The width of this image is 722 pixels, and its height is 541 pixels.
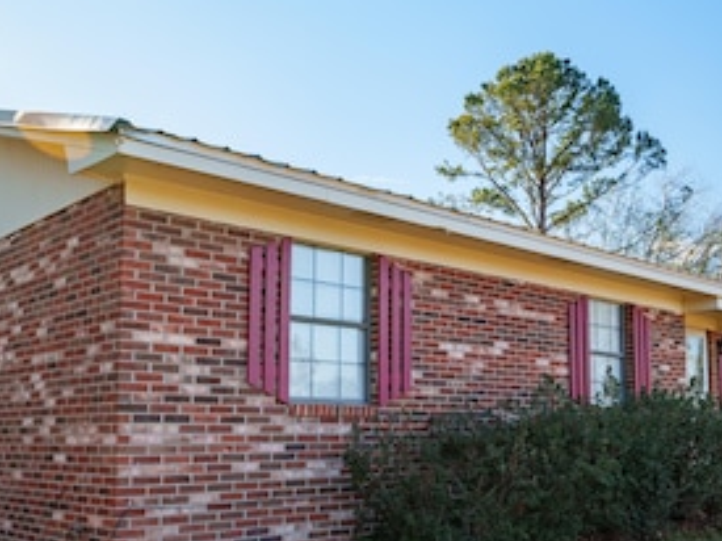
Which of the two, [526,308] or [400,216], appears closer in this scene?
[400,216]

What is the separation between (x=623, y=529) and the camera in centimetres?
652

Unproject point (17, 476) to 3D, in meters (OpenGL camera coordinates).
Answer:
(-2.77, -1.73, -6.89)

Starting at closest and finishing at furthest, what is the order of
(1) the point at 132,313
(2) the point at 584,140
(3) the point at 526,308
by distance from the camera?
(1) the point at 132,313 < (3) the point at 526,308 < (2) the point at 584,140

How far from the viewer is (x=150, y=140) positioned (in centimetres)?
556

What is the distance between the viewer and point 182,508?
5.65 meters

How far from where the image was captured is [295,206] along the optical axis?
21.4ft

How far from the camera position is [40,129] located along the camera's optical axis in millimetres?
6098

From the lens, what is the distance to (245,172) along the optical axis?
5932 millimetres

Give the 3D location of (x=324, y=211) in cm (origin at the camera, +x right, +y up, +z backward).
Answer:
(-26, 46, -665)

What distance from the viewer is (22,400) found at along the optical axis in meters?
6.97

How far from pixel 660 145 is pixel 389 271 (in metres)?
19.6

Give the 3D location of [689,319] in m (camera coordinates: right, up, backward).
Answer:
(4.89, -0.71, -11.03)

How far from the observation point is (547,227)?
23.3 metres

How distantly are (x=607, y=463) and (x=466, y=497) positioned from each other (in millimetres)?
1347

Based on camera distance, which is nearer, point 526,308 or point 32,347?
point 32,347

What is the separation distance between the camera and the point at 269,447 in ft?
20.0

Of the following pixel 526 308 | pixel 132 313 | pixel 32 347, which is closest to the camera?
pixel 132 313

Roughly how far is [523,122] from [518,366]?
1645 centimetres

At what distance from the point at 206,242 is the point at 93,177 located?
901 millimetres

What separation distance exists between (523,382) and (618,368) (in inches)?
78.8

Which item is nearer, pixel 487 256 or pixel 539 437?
pixel 539 437

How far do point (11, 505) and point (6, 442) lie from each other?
21.3 inches
